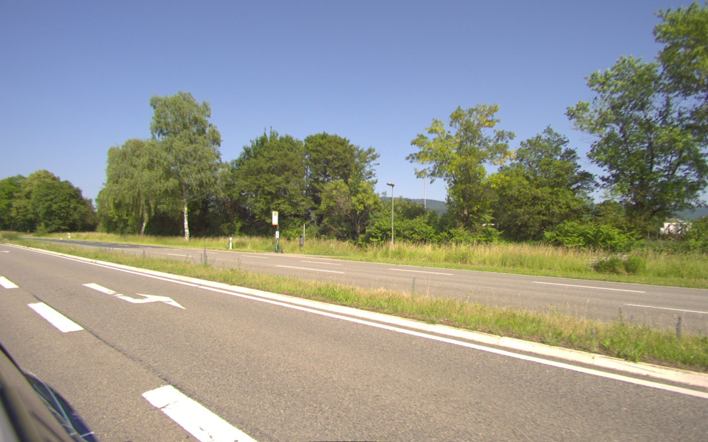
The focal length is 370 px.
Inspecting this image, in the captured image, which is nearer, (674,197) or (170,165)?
(674,197)

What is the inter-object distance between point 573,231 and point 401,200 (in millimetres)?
15700

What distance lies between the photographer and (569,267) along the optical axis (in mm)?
16813

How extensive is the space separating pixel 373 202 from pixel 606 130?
20.6 metres

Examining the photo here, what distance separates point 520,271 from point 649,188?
16.2m

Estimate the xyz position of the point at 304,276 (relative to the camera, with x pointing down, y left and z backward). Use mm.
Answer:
(1936, 1538, -12867)

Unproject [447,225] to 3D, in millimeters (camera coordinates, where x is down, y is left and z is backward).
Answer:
(532, -8836, -32806)

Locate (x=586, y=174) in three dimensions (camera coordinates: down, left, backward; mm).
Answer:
(-3332, -17930, -27734)

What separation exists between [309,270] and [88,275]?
26.2ft

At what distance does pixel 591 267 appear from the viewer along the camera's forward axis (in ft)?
53.5

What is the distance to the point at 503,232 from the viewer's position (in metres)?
31.4

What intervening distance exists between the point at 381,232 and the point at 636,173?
769 inches

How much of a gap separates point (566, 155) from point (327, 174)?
2562 cm

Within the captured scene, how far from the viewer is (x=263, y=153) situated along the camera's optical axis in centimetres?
4976

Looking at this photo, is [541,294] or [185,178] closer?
[541,294]

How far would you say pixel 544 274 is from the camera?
53.6 ft

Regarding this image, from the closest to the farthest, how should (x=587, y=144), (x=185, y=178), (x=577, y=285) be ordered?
(x=577, y=285), (x=587, y=144), (x=185, y=178)

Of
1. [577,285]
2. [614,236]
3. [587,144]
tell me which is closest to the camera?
[577,285]

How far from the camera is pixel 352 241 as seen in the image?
3750cm

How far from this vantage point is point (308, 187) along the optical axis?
47.6 meters

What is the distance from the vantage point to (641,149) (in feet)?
84.5

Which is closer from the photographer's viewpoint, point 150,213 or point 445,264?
point 445,264

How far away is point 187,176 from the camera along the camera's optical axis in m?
41.7
